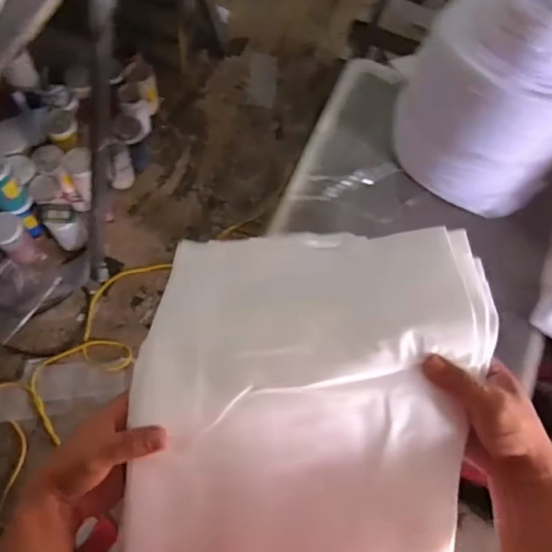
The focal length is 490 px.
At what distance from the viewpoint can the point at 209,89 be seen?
1806mm

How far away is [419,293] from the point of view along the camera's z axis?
1.664 ft

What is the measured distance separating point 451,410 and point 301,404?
137 millimetres

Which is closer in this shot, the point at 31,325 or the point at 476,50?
the point at 476,50

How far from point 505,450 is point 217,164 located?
1.409m

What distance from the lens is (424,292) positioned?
1.662ft

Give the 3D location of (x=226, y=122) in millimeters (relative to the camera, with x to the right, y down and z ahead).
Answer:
(-187, -554, 1782)

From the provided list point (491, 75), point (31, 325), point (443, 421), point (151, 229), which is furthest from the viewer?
point (151, 229)

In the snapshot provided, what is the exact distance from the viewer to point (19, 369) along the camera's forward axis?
136.8cm

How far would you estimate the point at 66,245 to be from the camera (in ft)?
4.897

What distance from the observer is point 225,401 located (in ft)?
1.395

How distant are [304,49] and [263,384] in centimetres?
184.0

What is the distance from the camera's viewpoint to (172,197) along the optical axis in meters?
1.623

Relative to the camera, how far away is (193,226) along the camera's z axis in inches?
64.95

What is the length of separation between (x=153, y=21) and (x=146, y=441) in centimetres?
155.6

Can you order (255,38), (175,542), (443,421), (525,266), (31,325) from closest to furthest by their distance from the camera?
1. (175,542)
2. (443,421)
3. (525,266)
4. (31,325)
5. (255,38)

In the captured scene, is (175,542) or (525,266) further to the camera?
(525,266)

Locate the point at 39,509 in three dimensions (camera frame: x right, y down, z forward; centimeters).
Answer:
(-19.4, 19.1, 38.1)

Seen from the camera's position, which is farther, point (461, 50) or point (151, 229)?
point (151, 229)

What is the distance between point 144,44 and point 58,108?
0.351 m

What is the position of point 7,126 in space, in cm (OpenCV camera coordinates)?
(-89.3, -49.7, 155.4)

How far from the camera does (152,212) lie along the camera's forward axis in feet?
5.273

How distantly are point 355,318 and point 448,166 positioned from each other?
1.128ft
